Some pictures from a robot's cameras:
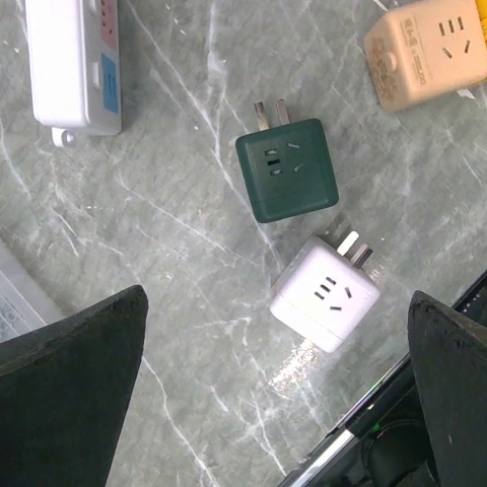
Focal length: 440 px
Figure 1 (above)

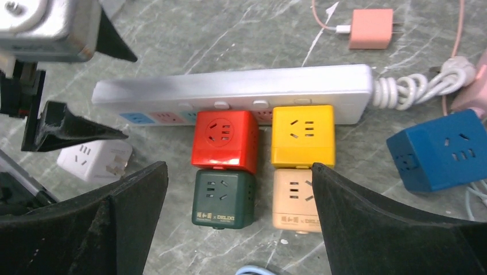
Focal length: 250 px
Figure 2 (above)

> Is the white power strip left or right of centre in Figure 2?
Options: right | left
left
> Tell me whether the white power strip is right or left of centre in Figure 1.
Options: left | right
left
